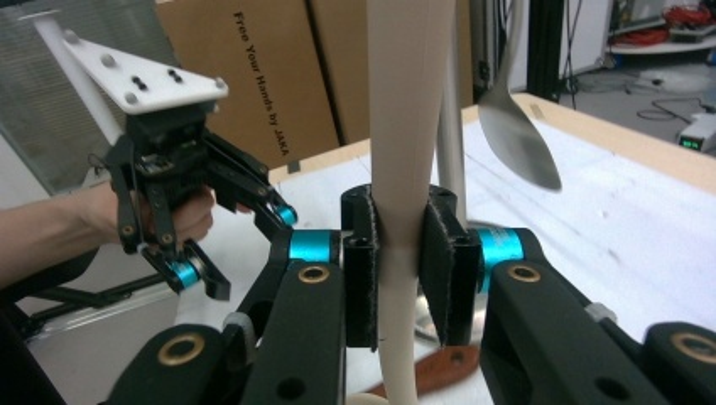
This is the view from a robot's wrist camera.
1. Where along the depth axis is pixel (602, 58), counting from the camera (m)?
roughly 2.20m
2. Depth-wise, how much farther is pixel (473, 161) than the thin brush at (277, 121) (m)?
no thin brush in this image
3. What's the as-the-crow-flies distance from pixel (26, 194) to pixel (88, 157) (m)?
roughly 0.48m
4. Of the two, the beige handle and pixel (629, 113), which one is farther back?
pixel (629, 113)
